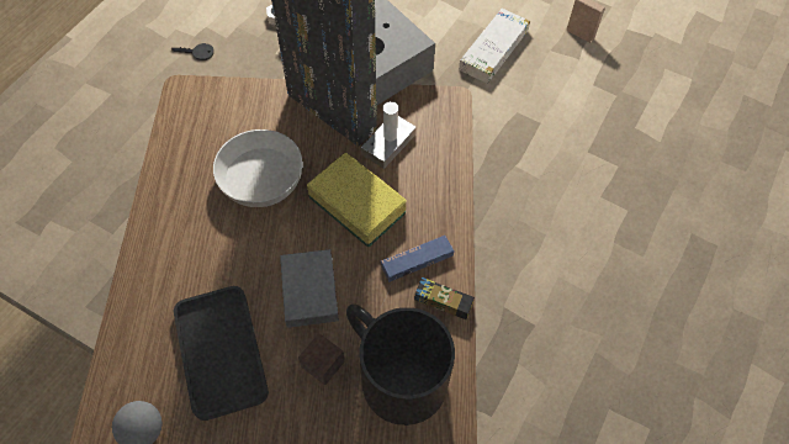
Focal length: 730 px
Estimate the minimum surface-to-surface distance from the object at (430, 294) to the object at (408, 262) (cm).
1.5

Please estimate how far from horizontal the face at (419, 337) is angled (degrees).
90

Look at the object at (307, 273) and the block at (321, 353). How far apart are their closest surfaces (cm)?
2.1

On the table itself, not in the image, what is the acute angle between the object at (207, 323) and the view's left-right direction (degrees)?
72

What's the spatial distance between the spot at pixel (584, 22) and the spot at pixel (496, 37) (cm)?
11.3

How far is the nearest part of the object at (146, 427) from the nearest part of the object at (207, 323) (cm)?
2.7

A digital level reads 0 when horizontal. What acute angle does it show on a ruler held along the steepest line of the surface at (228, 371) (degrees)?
0

